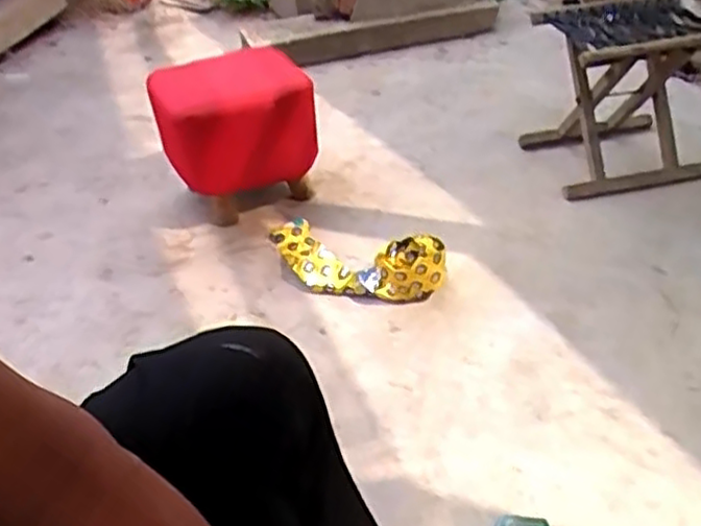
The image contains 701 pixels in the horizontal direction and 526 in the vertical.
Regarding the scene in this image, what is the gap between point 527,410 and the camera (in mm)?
1037

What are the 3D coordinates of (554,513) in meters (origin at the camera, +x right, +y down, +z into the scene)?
(0.244, 0.301, 0.894)

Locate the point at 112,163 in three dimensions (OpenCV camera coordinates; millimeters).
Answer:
(-566, -237, 1771)

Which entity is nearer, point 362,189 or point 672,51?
point 672,51

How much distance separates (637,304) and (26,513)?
1092 millimetres

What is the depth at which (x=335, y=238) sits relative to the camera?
1.389 metres

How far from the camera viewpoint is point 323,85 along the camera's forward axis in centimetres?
198.1

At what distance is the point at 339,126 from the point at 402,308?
723 mm

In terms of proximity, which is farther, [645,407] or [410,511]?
[645,407]

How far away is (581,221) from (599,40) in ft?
1.137

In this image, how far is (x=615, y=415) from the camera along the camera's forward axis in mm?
1023

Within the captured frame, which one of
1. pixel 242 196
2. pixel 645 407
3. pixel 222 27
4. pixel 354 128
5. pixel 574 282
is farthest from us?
pixel 222 27

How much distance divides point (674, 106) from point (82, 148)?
1.406 m

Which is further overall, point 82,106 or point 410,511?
point 82,106

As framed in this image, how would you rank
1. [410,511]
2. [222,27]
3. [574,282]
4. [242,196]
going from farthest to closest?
[222,27] → [242,196] → [574,282] → [410,511]

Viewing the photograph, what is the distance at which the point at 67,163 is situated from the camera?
1769 millimetres

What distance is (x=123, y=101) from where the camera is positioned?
1.962 meters

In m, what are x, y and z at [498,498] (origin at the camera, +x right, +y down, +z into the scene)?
(0.182, 0.290, 0.919)

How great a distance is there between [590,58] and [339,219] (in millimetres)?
536

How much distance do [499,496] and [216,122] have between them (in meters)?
0.840

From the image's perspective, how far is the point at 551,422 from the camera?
3.339 ft

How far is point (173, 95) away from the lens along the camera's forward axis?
1.417 meters

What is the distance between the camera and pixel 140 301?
1275mm
